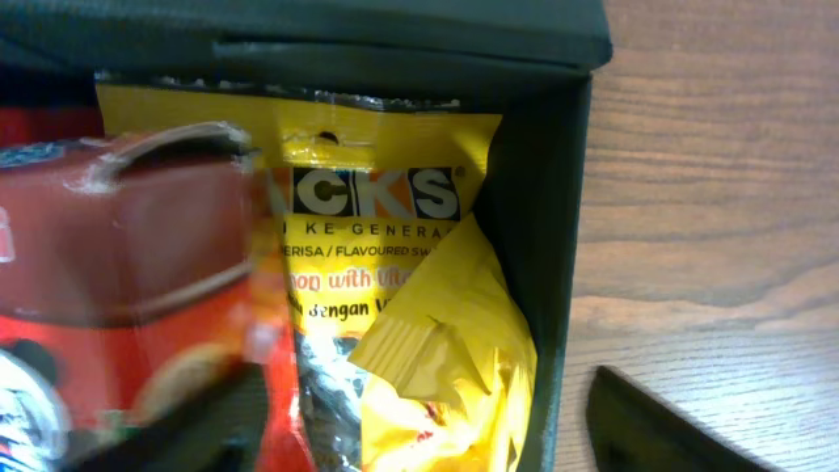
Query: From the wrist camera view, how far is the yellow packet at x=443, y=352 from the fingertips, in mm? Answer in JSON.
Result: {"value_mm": 13}
